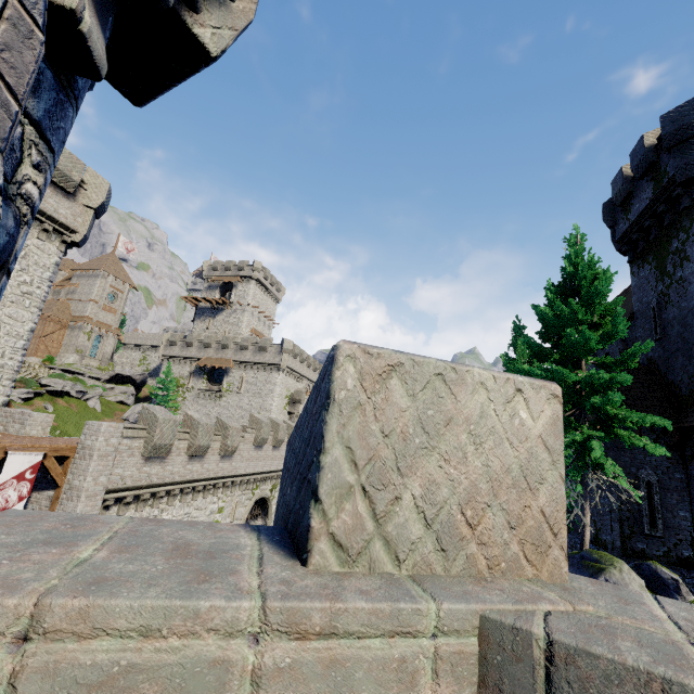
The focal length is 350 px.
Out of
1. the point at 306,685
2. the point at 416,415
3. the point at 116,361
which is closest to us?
the point at 306,685

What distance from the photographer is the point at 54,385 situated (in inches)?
1681

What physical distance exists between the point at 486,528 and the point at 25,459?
1596cm

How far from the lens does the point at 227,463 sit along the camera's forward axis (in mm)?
22203

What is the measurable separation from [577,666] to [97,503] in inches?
681

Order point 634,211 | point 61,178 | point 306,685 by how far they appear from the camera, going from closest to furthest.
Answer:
point 306,685 → point 61,178 → point 634,211

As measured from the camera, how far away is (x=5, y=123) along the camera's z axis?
3.63ft

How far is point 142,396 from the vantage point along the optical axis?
62.0m

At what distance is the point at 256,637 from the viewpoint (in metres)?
1.07

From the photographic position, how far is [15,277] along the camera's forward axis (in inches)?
639

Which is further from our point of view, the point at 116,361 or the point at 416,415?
the point at 116,361

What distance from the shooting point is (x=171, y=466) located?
1755 cm

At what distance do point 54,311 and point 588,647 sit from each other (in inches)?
2691

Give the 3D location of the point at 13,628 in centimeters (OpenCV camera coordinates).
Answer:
(-89, 75, 93)

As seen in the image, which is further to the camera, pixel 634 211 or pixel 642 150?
pixel 634 211

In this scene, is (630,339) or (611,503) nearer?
(611,503)

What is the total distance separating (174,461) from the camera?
58.0ft

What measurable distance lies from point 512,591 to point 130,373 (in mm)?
65588

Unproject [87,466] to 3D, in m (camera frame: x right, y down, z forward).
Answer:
(-10.07, 4.65, 13.46)

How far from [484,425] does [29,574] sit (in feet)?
6.04

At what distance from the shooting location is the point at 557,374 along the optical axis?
1287 cm

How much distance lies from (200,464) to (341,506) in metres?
20.8

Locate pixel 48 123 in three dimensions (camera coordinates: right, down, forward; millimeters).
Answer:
(-1425, -1068, 1655)
